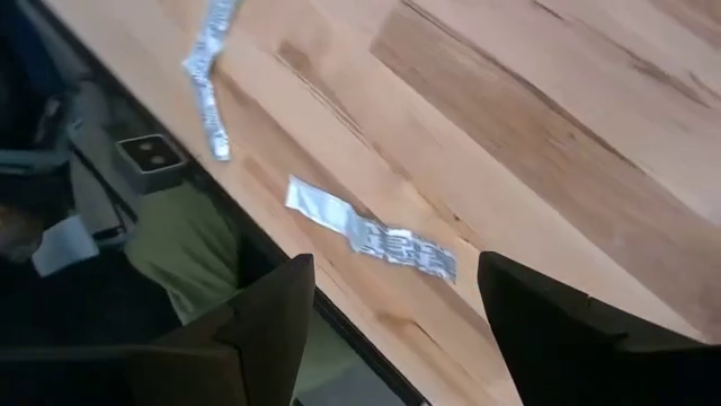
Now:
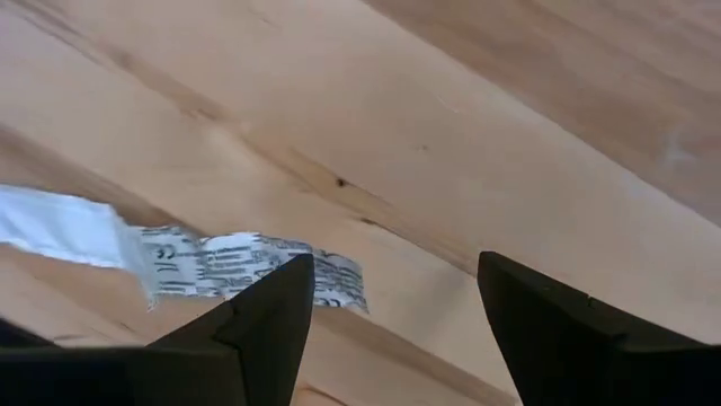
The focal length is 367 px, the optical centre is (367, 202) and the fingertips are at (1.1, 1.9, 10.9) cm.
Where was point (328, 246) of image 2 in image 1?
[444, 246]
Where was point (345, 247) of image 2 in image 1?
[451, 248]
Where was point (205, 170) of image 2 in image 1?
[396, 199]
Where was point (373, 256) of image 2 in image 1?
[464, 256]
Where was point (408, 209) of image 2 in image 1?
[486, 238]
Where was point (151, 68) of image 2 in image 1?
[386, 151]
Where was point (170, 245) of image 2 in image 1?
[370, 228]
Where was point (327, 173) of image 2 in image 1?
[451, 213]
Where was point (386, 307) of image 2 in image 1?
[464, 284]
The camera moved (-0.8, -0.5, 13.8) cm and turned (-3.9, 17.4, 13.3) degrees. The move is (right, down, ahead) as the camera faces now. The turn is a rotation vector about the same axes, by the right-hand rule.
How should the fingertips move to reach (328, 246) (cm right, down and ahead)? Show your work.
Match in image 1: (444, 246)
Lens distortion: small
Without the rotation = (444, 246) rotated by (3.9, -17.4, -13.3) degrees = (337, 215)
Disparity in y = 215 - 246 = -31 px
Pixels from centre = 215 - 202 = 13 px
Depth = (focal length × move down - pixels from centre × move ahead) / disparity = (367 × (-0.5) - 13 × 13.8) / (-31) = (-183.5 - 179.4) / (-31) = -362.9 / (-31) = 11.7 cm
Right of the camera = (x - centre x) × depth / focal length = (328 - 367) × 11.7 / 367 = -1.2 cm
Down from the camera = (y - centre y) × depth / focal length = (246 - 202) × 11.7 / 367 = 1.4 cm
Offset = (right, down, depth) - fingertips = (-1.2, 1.4, 11.7) - (1.1, 1.9, 10.9) = (-2.3, -0.5, 0.8) cm
Between the fingers? maybe
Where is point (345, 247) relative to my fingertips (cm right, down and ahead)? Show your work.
Match in image 1: (451, 248)
Lens distortion: small
Without the rotation = (451, 248) rotated by (3.9, -17.4, -13.3) degrees = (344, 215)
Disparity in y = 215 - 247 = -32 px
Pixels from centre = 215 - 202 = 13 px
Depth = (focal length × move down - pixels from centre × move ahead) / disparity = (367 × (-0.5) - 13 × 13.8) / (-32) = (-183.5 - 179.4) / (-32) = -362.9 / (-32) = 11.3 cm
Right of the camera = (x - centre x) × depth / focal length = (345 - 367) × 11.3 / 367 = -0.7 cm
Down from the camera = (y - centre y) × depth / focal length = (247 - 202) × 11.3 / 367 = 1.4 cm
Offset = (right, down, depth) - fingertips = (-0.7, 1.4, 11.3) - (1.1, 1.9, 10.9) = (-1.8, -0.5, 0.4) cm
Between the fingers? maybe
